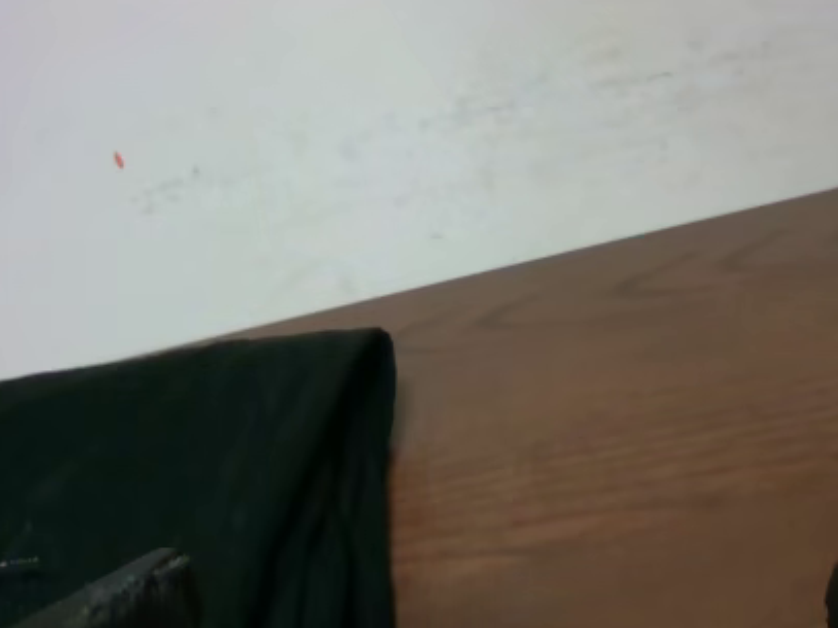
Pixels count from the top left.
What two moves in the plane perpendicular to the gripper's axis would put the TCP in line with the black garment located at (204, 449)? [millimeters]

Shift 150 millimeters left and 112 millimeters down.

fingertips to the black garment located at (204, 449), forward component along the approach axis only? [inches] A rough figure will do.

8 inches from the fingertips.

